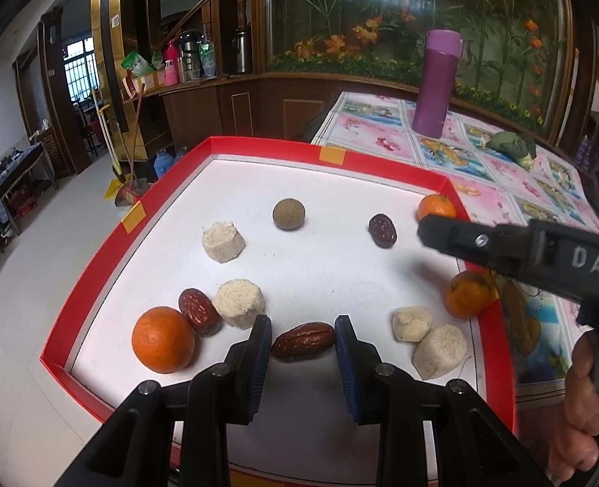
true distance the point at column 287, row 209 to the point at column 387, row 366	12.3 cm
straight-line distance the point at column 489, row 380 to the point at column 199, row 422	15.3 cm
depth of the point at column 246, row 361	8.5 cm
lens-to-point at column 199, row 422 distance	5.1 cm
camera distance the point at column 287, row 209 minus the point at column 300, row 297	2.7 cm
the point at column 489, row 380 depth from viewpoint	10.0 cm
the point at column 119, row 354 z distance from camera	10.9 cm
